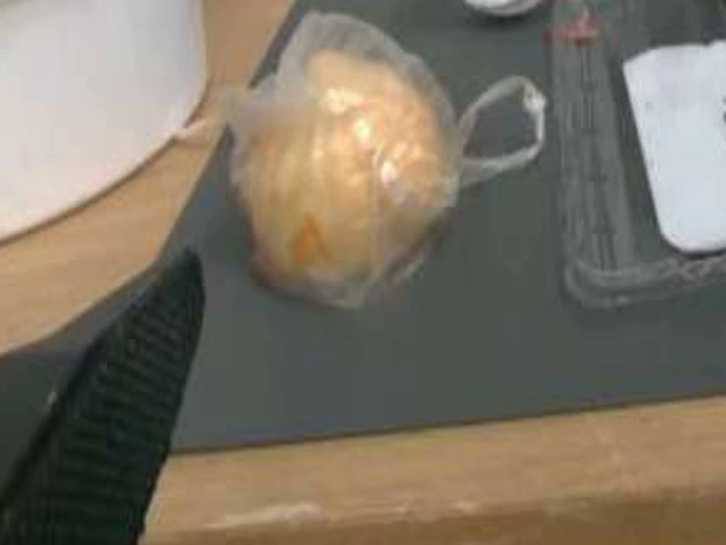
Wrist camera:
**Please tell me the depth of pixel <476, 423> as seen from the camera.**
24.4 cm.

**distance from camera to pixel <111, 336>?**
9.8 cm.

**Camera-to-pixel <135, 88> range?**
40.7 cm.

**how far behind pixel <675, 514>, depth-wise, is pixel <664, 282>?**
4.0 cm.

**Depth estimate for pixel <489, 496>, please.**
22.4 cm.

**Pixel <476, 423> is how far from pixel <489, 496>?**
2.3 cm.

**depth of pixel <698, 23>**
36.6 cm.

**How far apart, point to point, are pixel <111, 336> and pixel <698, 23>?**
34.3 cm.

